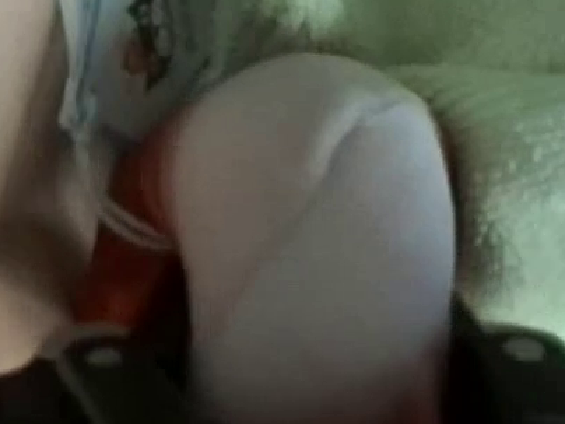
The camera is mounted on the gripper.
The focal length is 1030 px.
<question>For pixel x=263, y=403 and the printed tag seen at x=147, y=23, which is farther from the camera?</question>
<answer>The printed tag seen at x=147, y=23</answer>
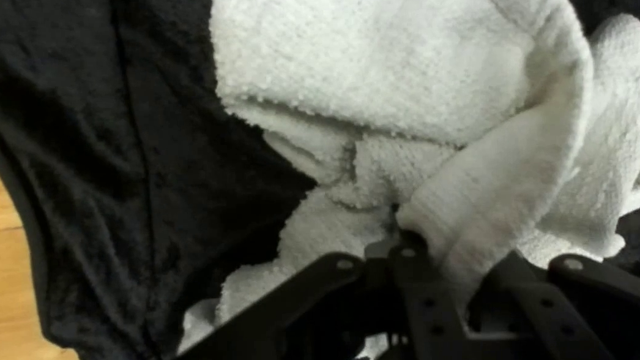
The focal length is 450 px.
<question>For pixel x=19, y=126 and pixel x=595, y=116, which is farther from the camera?</question>
<answer>Pixel x=19, y=126</answer>
